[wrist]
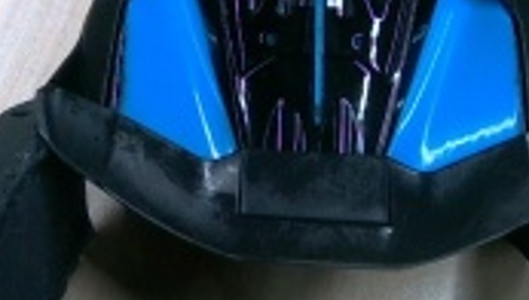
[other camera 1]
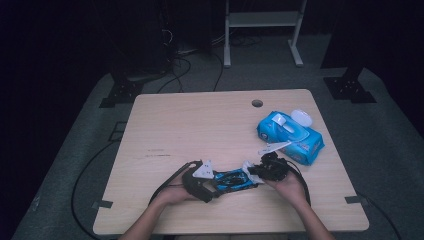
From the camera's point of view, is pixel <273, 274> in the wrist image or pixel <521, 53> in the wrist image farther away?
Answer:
That would be pixel <273, 274> in the wrist image.
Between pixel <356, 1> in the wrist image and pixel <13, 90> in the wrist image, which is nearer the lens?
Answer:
Pixel <356, 1> in the wrist image is nearer the lens.
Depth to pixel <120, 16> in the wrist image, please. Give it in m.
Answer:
Roughly 0.081 metres.
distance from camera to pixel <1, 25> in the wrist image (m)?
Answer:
Pixel <1, 25> in the wrist image sits about 0.124 metres away.
